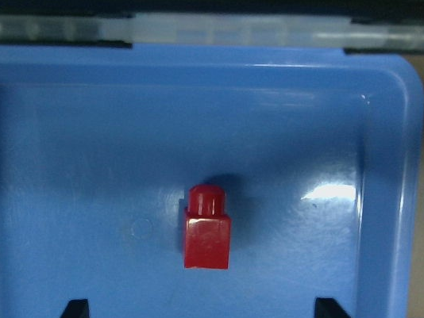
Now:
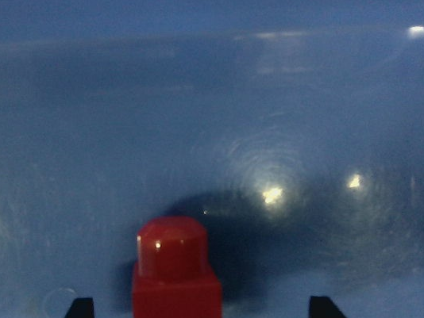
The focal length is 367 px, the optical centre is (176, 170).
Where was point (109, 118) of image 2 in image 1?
[178, 128]
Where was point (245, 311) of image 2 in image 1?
[242, 242]
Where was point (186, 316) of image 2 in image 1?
[212, 233]
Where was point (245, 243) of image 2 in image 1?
[246, 204]
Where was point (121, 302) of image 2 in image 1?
[173, 230]
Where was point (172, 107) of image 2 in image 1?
[212, 124]
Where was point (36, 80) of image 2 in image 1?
[141, 105]
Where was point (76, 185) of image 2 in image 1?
[156, 163]
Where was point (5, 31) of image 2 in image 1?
[130, 79]
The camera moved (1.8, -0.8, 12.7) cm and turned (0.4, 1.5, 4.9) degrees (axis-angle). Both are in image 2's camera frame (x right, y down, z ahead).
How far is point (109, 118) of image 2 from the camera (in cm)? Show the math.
Match in image 1: (178, 128)
Lens distortion: small
With the camera's turn undone = (178, 128) rotated by (-0.4, -1.5, -4.9) degrees = (165, 131)
Shift in x = 165 - 109 = 56 px
Pixels from centre = 165 - 176 = -11 px
Depth = (focal length * move right - pixels from centre * move ahead) / shift = (367 * 1.8 - (-11) * 12.7) / 56 = (660.6 - (-139.7)) / 56 = 800.3 / 56 = 14.3 cm
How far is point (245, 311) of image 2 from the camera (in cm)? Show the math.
Match in image 1: (242, 242)
Lens distortion: small
With the camera's turn undone = (242, 242) rotated by (-0.4, -1.5, -4.9) degrees = (238, 239)
Shift in y = 239 - 311 = -72 px
Pixels from centre = 239 - 170 = 69 px
Depth = (focal length * move down - pixels from centre * move ahead) / shift = (367 * (-0.8) - 69 * 12.7) / (-72) = (-293.6 - 876.3) / (-72) = -1169.9 / (-72) = 16.2 cm
